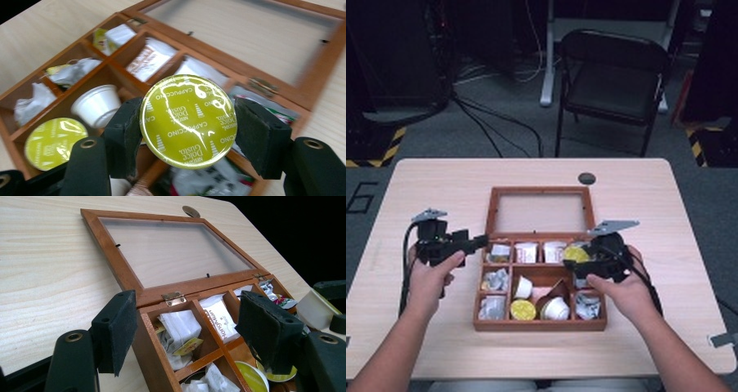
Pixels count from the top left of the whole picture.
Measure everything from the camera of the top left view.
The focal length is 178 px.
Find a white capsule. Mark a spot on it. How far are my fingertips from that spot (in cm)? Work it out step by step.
Where the fingertips would meet: at (186, 111), depth ≈ 11.2 cm
White capsule: at (98, 108), depth ≈ 18.1 cm
Ahead = object depth - fingertip depth = 18.1 - 11.2 = 6.9 cm
Right of the fingertips ≈ -8.5 cm
Down from the fingertips ≈ 0.2 cm
Total distance = sqrt(ahead^2 + right^2 + down^2) = sqrt(6.9^2 + (-8.5)^2 + 0.2^2) = 10.9 cm
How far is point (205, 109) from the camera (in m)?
0.086
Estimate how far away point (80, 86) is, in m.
0.190
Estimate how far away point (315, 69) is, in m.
0.170
